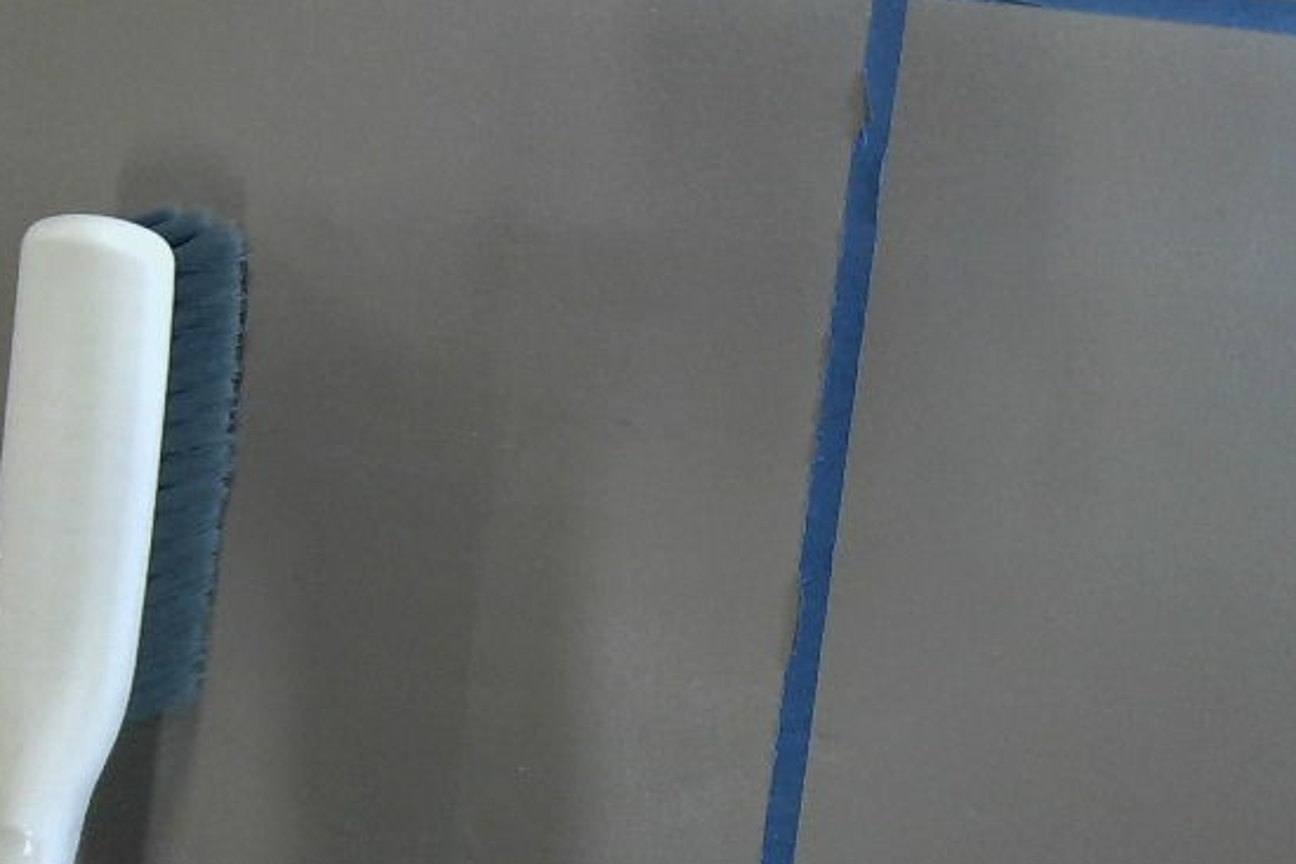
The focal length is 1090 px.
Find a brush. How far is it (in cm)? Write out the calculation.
Location: (114, 483)
Endpoints: (74, 858), (140, 222)
Size in pixels = √((140 − 74)² + (858 − 222)²) = 639 px
True size ≈ 16.9 cm
Distance from the camera = focal length × true size / size in pixels = 1090 × 16.9 / 639 = 28.8 cm
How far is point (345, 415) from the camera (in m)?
0.33
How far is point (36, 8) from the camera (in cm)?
32.7
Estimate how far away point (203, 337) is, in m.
0.32
